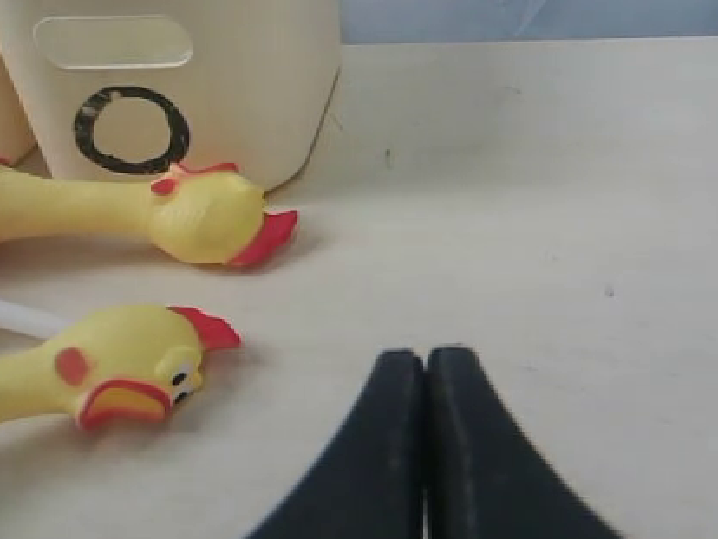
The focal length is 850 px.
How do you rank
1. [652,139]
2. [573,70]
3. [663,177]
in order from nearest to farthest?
[663,177] < [652,139] < [573,70]

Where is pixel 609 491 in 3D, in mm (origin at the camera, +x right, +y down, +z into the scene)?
(94, 83, 325)

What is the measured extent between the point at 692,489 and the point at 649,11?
0.555 meters

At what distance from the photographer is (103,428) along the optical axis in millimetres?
380

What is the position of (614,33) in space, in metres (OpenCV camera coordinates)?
(0.240, -0.221, 0.774)

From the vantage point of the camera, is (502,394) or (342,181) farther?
(342,181)

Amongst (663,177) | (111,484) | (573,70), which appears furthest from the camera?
(573,70)

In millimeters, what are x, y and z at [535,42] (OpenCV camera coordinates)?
(140, -181, 662)

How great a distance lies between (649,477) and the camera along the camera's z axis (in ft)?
1.073

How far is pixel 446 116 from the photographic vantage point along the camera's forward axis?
57.4 cm

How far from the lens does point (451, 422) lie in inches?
3.74

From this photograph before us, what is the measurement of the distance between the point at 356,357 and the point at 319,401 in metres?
0.029

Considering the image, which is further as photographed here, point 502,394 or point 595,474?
point 502,394

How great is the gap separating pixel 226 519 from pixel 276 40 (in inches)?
9.84

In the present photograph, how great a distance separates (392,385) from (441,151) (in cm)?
44.5

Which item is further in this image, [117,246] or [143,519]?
[117,246]

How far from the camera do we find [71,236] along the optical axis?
0.500m

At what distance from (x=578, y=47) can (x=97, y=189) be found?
1.252 ft

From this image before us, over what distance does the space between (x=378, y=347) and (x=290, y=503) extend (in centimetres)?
31.8

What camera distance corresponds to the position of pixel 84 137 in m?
0.485

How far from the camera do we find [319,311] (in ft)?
1.392

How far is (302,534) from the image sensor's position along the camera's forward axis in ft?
0.251

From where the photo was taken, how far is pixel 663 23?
2.483 ft
